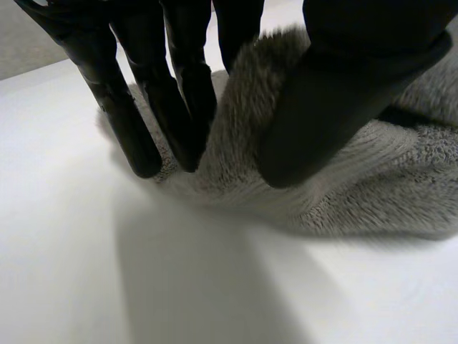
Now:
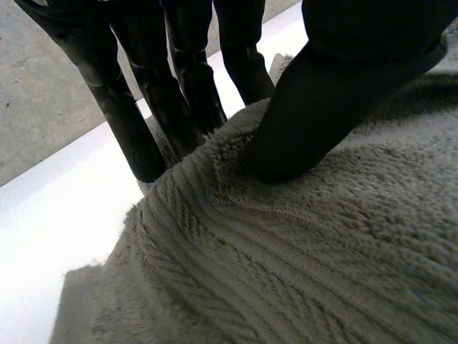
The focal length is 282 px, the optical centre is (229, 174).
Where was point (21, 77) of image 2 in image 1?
out of view
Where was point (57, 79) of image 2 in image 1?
out of view
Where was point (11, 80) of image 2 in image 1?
out of view
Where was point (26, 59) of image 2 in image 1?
out of view
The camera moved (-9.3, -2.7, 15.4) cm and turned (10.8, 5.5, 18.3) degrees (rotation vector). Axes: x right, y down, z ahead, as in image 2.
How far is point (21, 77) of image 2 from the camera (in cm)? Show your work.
Same point in image 1: out of view, so can't triangulate
Depth ≈ 44.4 cm
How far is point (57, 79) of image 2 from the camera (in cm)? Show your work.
Same point in image 1: out of view, so can't triangulate
Depth ≈ 47.3 cm
